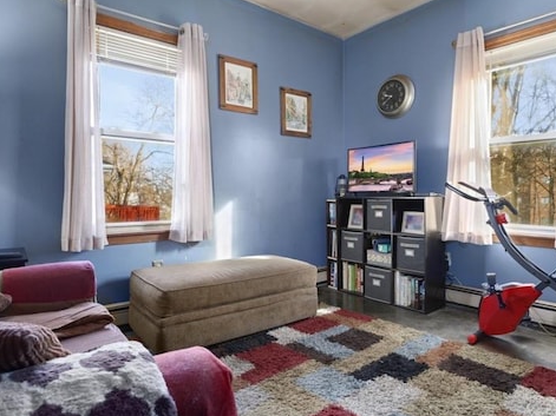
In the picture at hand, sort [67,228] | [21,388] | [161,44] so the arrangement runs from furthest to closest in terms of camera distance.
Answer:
[161,44] → [67,228] → [21,388]

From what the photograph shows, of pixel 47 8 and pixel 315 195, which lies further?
pixel 315 195

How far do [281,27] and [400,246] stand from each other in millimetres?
2508

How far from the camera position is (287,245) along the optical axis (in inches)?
153

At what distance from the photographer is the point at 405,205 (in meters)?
3.48

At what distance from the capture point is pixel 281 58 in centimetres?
380

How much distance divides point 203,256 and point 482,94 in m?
2.73

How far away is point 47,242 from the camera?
8.35 ft

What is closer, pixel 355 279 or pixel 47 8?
pixel 47 8

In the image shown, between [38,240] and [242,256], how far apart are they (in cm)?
166

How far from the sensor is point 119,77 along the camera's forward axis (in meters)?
2.89

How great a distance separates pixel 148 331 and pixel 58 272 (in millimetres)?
713

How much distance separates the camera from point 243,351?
235cm

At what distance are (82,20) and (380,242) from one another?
299 centimetres

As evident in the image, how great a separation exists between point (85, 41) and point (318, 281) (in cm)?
306

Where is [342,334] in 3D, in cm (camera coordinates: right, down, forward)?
(46, 90, 263)

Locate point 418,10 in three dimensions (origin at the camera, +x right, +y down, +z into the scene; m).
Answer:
(1.38, -1.94, 3.62)

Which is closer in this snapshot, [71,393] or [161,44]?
[71,393]

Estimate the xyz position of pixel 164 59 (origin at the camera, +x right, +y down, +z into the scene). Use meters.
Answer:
(-0.93, -1.23, 3.05)

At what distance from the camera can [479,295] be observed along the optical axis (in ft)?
10.4

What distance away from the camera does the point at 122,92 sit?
9.52 ft

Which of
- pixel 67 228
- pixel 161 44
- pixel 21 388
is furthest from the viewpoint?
pixel 161 44

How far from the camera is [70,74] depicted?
8.22ft
